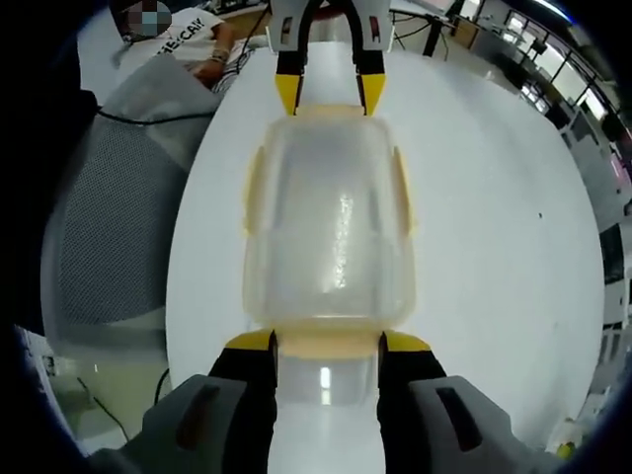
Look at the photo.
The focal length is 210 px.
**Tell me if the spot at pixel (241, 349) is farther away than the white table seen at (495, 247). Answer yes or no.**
no

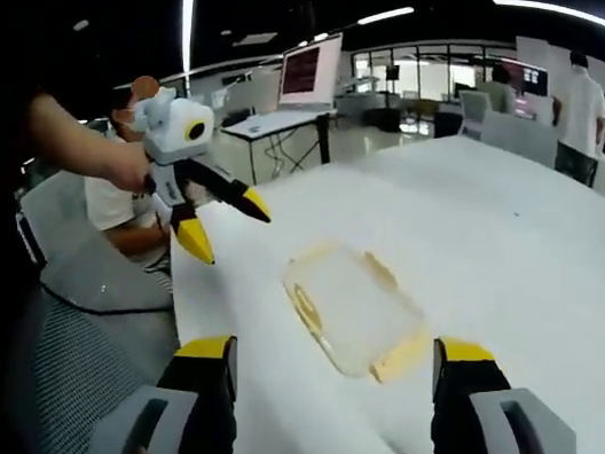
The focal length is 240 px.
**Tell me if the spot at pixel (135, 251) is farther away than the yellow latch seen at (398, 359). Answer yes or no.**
yes

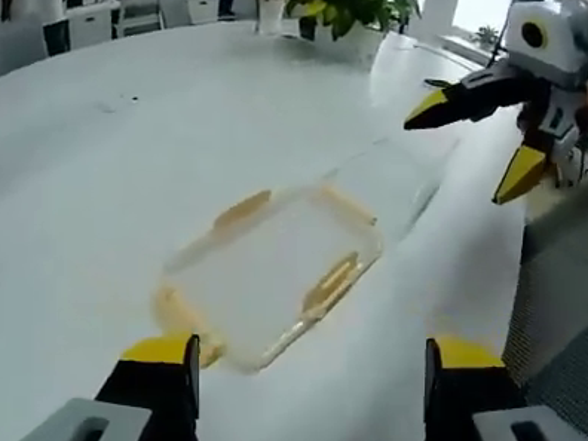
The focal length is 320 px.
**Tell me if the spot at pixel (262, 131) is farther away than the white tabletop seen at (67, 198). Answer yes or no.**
yes

